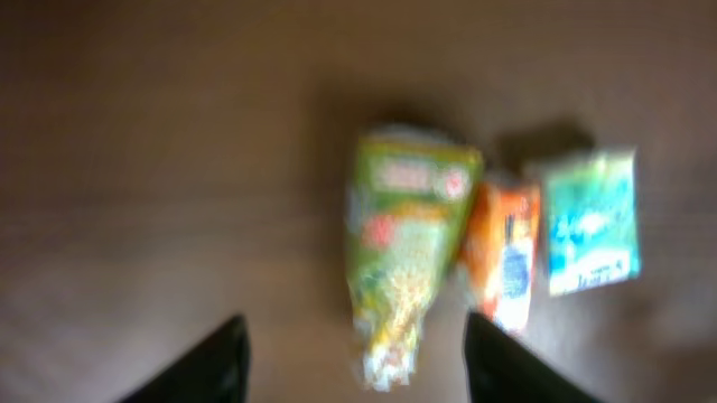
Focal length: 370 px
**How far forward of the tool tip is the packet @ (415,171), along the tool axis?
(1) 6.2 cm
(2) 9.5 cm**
(1) 6.2 cm

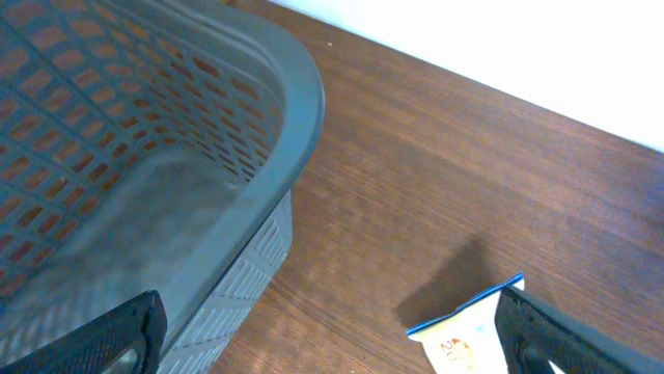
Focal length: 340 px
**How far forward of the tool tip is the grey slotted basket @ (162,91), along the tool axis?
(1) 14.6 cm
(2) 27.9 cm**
(2) 27.9 cm

